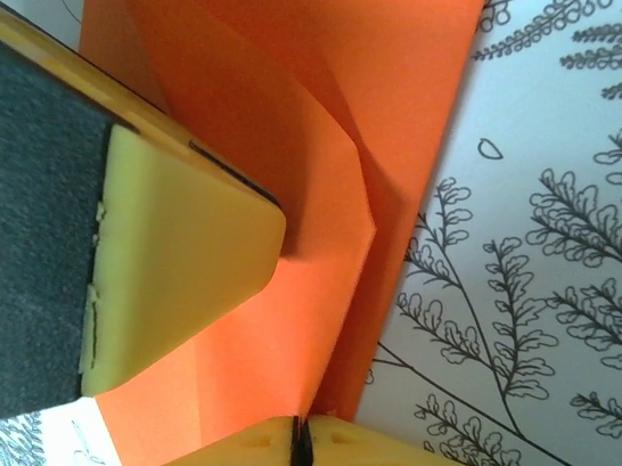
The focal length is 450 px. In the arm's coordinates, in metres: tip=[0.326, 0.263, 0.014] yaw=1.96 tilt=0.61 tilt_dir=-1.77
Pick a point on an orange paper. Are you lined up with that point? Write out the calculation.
Orange paper: at (322, 93)
Where the gripper would land, going straight down: (305, 434)
Gap right in the image ≈ 0.006 m
Gap up in the image ≈ 0.068 m
Image right, in the arm's axes = (cos(yaw), sin(yaw)) = (cos(1.96), sin(1.96)) = (-0.379, 0.925)
Image up, in the arm's axes = (-sin(yaw), cos(yaw)) = (-0.925, -0.379)
Move = gap right × image right + gap up × image up = 0.006 × (-0.379, 0.925) + 0.068 × (-0.925, -0.379) = (-0.065, -0.020) m
Goal = tip + move = (0.326, 0.263) + (-0.065, -0.020) = (0.261, 0.243) m
Length of the move = √((-0.065)² + (-0.020)²) = 0.068 m
Lined up (within 0.02 m)? 0.068 ≥ 0.02, so no
